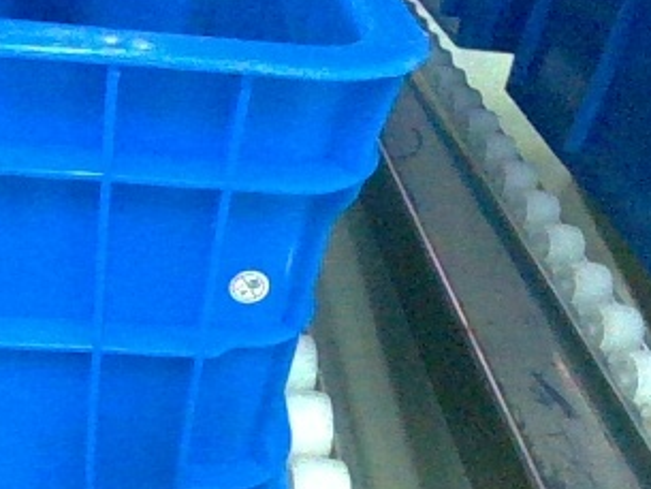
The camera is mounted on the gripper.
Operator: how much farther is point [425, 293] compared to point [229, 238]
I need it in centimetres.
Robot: Approx. 21.5 centimeters.
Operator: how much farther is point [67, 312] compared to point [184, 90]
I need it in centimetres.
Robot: Approx. 2.7 centimeters.
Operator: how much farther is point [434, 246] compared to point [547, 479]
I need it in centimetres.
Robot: Approx. 11.7 centimeters.
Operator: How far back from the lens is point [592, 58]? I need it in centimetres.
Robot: Approx. 56.8 centimeters.
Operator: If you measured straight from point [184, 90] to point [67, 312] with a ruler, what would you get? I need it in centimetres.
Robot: Approx. 6.4 centimeters.
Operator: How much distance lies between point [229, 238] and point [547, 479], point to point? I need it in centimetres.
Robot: Approx. 17.6 centimeters.
